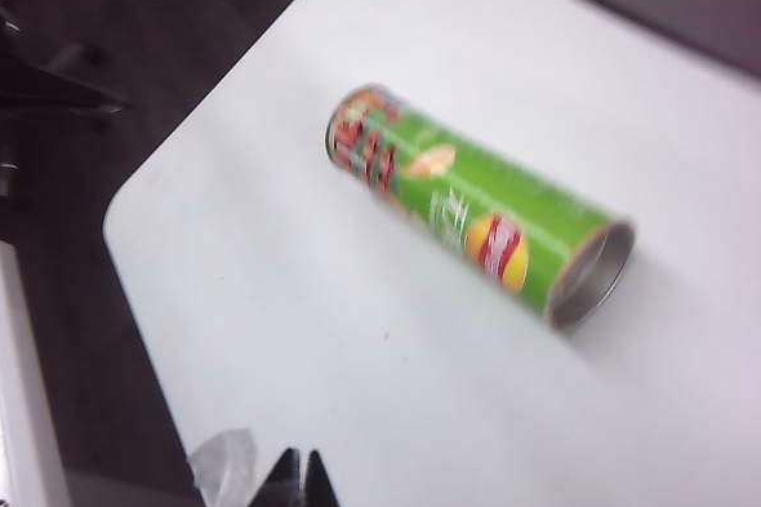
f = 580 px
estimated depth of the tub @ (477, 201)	33.1 centimetres
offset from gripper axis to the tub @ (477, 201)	right: 7.3 centimetres, down: 7.7 centimetres
